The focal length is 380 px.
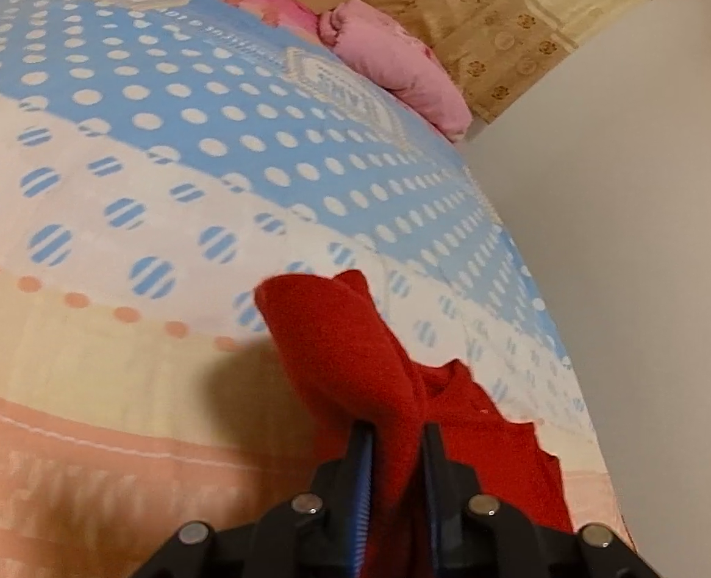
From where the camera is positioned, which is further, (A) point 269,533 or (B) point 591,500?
(B) point 591,500

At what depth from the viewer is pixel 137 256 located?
0.666ft

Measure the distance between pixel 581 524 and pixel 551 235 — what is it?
134.5 cm

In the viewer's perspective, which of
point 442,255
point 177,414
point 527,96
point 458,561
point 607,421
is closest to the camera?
point 458,561

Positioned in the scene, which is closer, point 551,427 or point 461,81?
point 551,427

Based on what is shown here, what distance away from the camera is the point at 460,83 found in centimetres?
136.1

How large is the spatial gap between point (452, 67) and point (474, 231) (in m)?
1.04

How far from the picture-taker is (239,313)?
0.23 m

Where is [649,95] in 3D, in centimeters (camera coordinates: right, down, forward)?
(127.0, -95.1, 112.5)

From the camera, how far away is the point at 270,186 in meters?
0.34

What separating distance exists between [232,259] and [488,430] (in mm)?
262

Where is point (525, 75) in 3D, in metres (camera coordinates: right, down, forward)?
(0.707, -0.980, 1.335)

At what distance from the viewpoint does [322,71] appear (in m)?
0.70

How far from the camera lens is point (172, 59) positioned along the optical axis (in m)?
0.37

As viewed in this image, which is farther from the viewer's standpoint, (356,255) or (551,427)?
(551,427)

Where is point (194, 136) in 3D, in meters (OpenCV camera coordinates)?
(-0.153, -0.147, 0.309)

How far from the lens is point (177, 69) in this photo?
360 mm

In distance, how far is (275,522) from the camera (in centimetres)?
6.8

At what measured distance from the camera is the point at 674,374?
90.6cm

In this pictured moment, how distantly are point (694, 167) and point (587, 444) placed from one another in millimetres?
1297

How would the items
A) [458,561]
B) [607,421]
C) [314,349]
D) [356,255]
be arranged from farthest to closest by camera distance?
[607,421] → [356,255] → [314,349] → [458,561]

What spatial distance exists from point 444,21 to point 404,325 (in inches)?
54.45

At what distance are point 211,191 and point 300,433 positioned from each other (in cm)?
19.9
